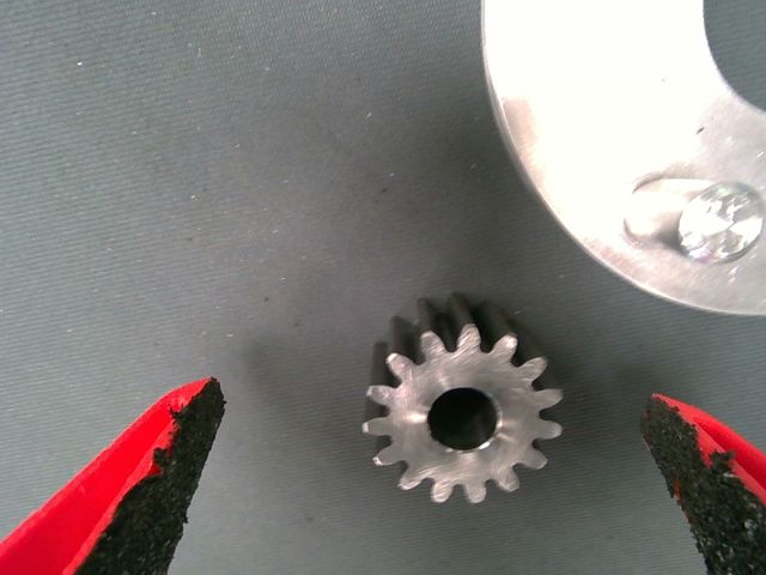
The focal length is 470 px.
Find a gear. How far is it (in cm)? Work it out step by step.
Position in the image: (463, 422)
Endpoints: (388, 368), (543, 456)
Size in pixels = √((543 − 388)² + (456 − 368)²) = 178 px
Physical size ≈ 3.7 cm
Depth = focal length × physical size / size in pixels = 470 × 3.7 / 178 = 9.8 cm
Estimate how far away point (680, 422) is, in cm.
8.6
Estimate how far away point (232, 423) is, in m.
0.12
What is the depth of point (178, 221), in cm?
10.6
